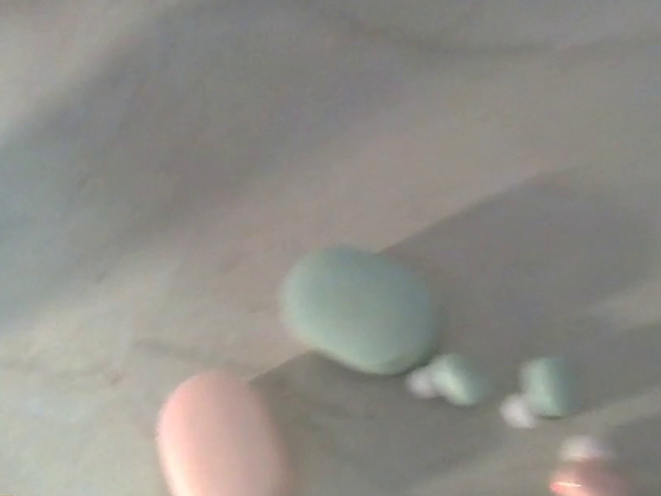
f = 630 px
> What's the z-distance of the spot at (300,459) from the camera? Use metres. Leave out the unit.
0.236
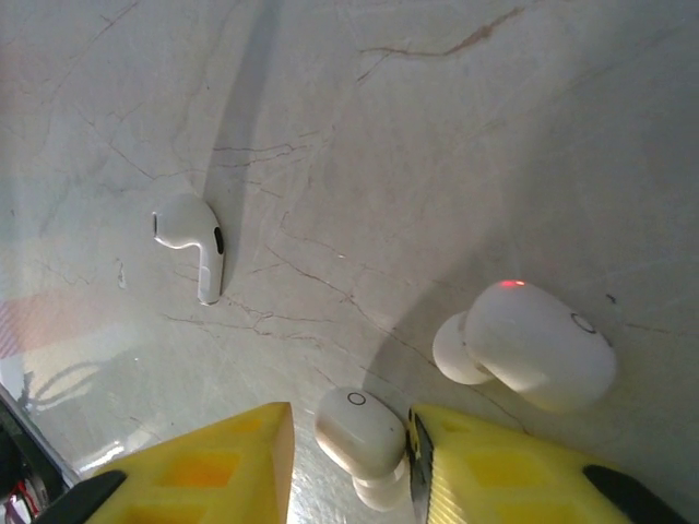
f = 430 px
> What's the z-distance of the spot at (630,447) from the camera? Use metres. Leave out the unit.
0.066
